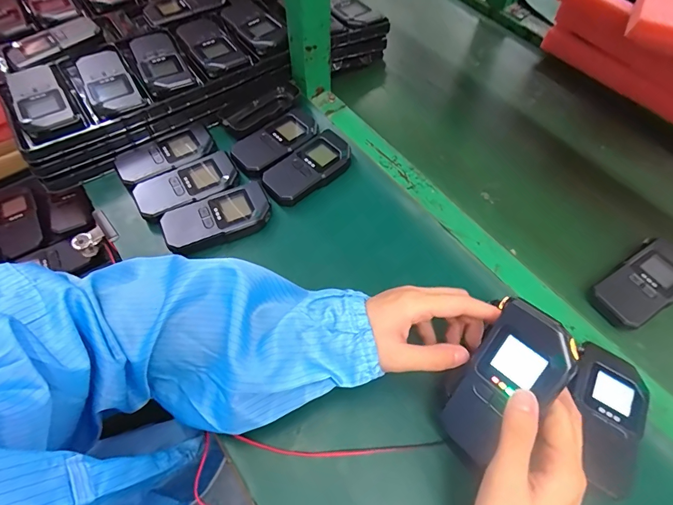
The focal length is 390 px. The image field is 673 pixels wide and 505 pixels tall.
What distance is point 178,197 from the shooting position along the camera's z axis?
1.428 feet

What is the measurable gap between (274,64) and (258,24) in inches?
2.71

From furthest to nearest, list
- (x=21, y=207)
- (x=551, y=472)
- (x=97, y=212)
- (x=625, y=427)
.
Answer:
(x=21, y=207) > (x=97, y=212) > (x=625, y=427) > (x=551, y=472)

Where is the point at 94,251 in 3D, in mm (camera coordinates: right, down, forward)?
(-274, -1, 442)

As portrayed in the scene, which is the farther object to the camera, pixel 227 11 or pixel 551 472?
pixel 227 11

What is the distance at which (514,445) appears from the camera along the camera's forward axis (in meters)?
0.259

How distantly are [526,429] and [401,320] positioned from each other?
0.366 feet

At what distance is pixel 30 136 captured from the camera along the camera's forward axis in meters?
0.441

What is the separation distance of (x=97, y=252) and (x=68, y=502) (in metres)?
0.296

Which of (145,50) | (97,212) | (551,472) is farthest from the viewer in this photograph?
(145,50)

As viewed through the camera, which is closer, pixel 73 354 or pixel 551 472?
pixel 551 472

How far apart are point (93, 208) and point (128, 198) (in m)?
0.038

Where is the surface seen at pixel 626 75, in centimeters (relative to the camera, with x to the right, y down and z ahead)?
(40.4, -24.6, 54.4)

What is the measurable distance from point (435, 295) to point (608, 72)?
0.492 metres

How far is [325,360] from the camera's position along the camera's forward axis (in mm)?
317

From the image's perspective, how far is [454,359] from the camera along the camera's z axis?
309 mm

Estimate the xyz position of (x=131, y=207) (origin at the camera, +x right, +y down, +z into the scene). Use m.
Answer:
(-0.240, -0.053, 0.458)

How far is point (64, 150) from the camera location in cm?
43.7

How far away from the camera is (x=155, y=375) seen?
34.5cm

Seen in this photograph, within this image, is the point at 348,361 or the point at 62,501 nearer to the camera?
the point at 62,501

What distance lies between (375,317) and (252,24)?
44.6 cm

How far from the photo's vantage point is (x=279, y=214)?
45.0 centimetres

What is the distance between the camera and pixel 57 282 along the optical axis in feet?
0.972
